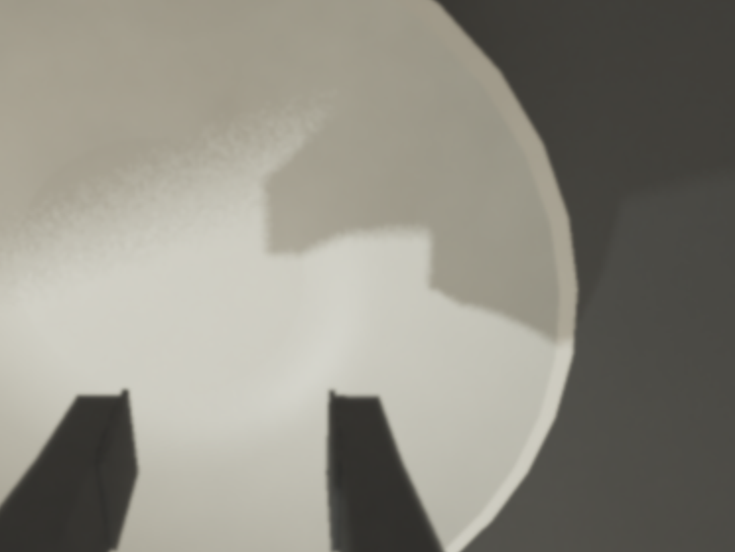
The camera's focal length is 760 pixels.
### Please report the distance between the lens and the bowl at (109, 227). A rough figure will do.
0.17 metres

### So how much further back is the point at (146, 278) than the point at (10, 42), then? A rough figure will do.
0.04 metres

### What is the depth value of the point at (198, 476)? A rough figure will do.
0.19 metres

### Find the depth of the point at (217, 207). A rough figure will do.
0.17 metres

